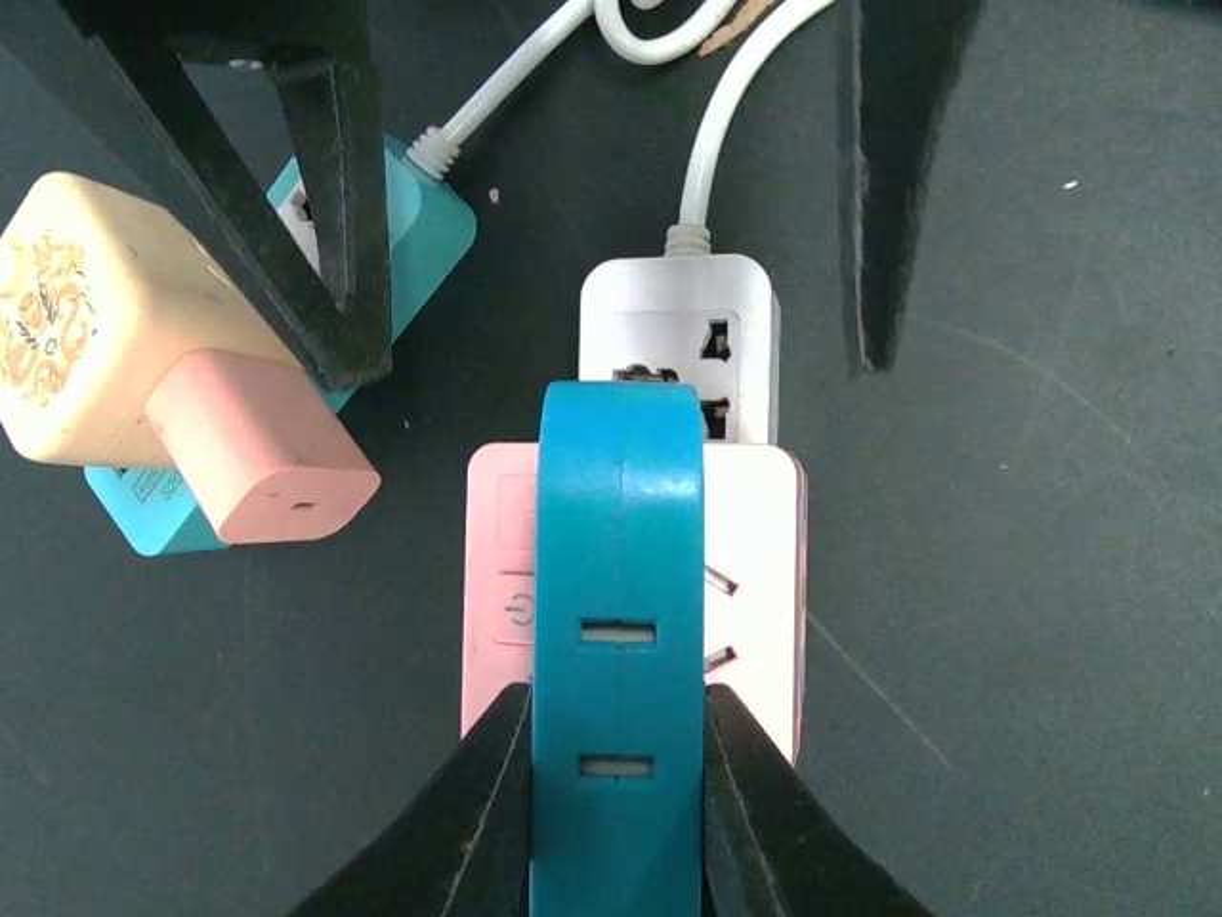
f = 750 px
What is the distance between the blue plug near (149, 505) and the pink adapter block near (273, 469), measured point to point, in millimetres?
About 109 mm
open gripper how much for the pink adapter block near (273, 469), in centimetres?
About 5.7 cm
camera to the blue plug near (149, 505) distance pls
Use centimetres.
About 24.8 cm
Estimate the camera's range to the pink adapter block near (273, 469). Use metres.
About 0.172 m
